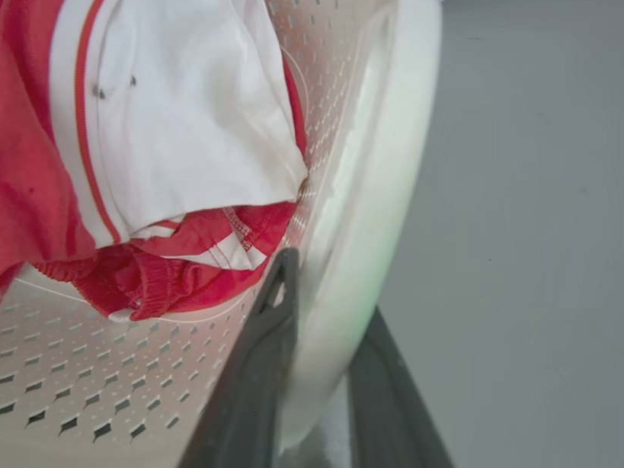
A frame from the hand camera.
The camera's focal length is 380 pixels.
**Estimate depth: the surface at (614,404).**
33.3 cm

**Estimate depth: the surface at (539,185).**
35.0 cm

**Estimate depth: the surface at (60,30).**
15.2 cm

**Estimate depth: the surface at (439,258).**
33.7 cm

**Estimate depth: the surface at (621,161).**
35.7 cm

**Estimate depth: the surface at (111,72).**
15.9 cm

